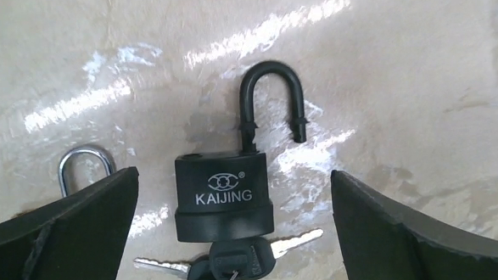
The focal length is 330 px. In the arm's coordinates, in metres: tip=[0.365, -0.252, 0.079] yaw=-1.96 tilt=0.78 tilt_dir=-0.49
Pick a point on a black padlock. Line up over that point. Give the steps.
Black padlock: at (222, 187)
Where the gripper would land: (229, 163)
Error right in the image ≈ -0.003 m
Error up in the image ≈ -0.013 m
Image right, in the arm's axes = (cos(yaw), sin(yaw)) = (cos(-1.96), sin(-1.96)) = (-0.379, -0.925)
Image up, in the arm's axes = (-sin(yaw), cos(yaw)) = (0.925, -0.379)
Move = error right × image right + error up × image up = -0.003 × (-0.379, -0.925) + (-0.013) × (0.925, -0.379) = (-0.011, 0.008) m
New position = tip + move = (0.365, -0.252) + (-0.011, 0.008) = (0.354, -0.244) m
Length of the move = √((-0.011)² + 0.008²) = 0.014 m
Lined up before the move (within 0.02 m)? 0.014 < 0.02, so yes
